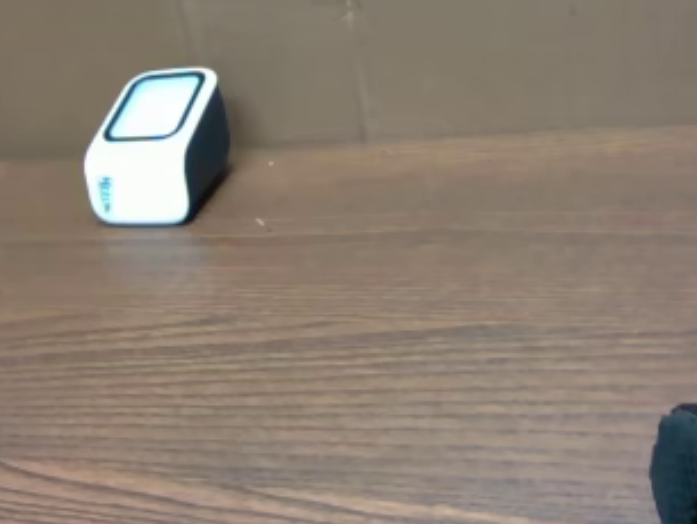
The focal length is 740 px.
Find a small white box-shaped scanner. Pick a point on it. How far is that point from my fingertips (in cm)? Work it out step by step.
Where the fingertips would meet: at (301, 438), depth ≈ 9.5 cm
Small white box-shaped scanner: at (156, 162), depth ≈ 56.2 cm
Ahead = object depth − fingertip depth = 56.2 − 9.5 = 46.7 cm
Right of the fingertips ≈ -11.2 cm
Down from the fingertips ≈ -3.8 cm
Distance = √(ahead² + right² + down²) = √(46.7² + (-11.2)² + (-3.8)²) = 48.2 cm
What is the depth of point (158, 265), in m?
0.525
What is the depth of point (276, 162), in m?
0.655
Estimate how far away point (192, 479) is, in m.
0.340
